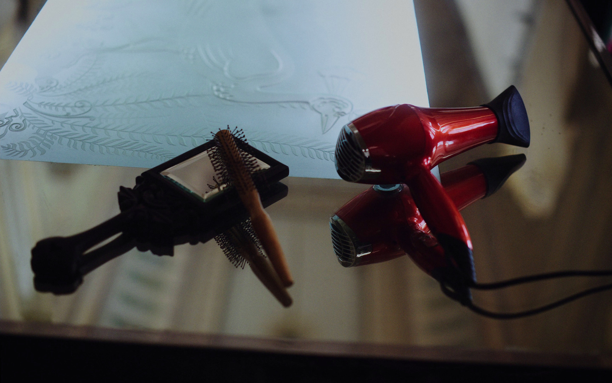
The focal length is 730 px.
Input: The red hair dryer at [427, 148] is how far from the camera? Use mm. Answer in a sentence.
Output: The red hair dryer at [427, 148] lies at roughly 888mm from the camera.
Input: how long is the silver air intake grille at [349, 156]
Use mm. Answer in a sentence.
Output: Judging from the image, the silver air intake grille at [349, 156] is about 69mm long.
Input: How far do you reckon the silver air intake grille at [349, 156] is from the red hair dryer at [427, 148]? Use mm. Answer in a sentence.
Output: Taking depth into account, the silver air intake grille at [349, 156] and the red hair dryer at [427, 148] are 96mm apart.
